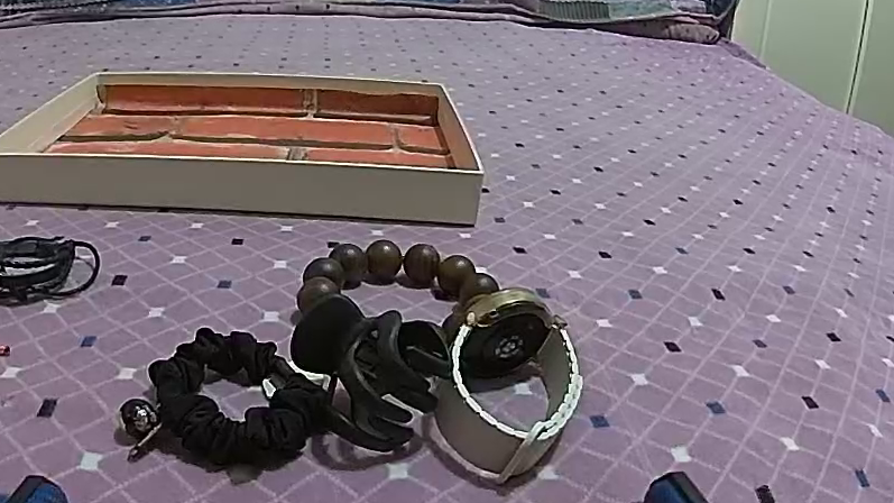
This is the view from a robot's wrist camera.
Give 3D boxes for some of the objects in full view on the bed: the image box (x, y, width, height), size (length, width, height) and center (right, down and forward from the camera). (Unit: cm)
white wristwatch: [433, 290, 150, 192]; [8.0, 5.4, 2.5]; [2.6, 4.7, 25.4] cm

